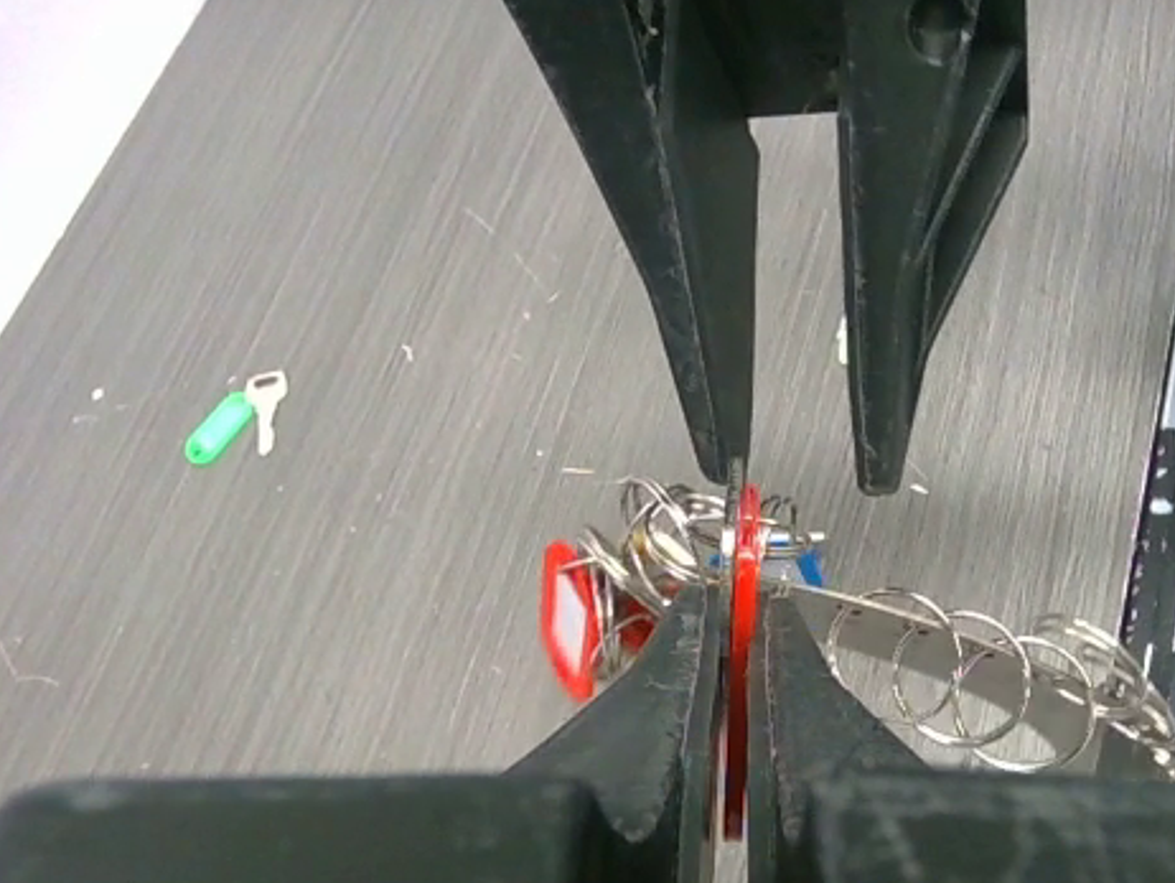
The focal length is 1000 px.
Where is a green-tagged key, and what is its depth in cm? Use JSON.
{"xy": [207, 444], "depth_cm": 56.6}
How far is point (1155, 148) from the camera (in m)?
0.505
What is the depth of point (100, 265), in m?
0.649
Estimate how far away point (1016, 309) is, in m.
0.487
